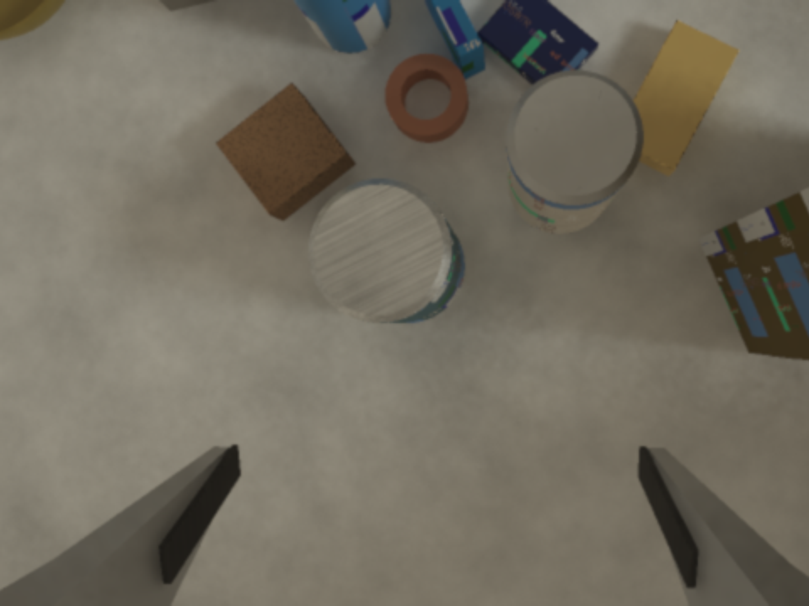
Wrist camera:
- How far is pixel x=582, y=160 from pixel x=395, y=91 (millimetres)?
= 164
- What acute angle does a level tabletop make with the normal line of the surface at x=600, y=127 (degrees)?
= 90
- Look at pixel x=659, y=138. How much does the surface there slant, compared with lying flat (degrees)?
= 0
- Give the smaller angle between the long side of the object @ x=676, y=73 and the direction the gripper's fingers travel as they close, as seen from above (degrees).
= 62
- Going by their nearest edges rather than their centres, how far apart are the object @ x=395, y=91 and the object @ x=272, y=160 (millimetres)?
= 36
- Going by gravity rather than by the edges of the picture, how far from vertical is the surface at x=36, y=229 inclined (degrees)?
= 90
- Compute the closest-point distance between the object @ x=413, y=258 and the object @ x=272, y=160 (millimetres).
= 38
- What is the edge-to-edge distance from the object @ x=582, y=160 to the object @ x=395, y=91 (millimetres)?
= 41
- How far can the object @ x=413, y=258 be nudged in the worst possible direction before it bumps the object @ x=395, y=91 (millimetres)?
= 45
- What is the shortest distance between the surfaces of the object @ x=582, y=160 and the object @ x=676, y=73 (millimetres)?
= 6
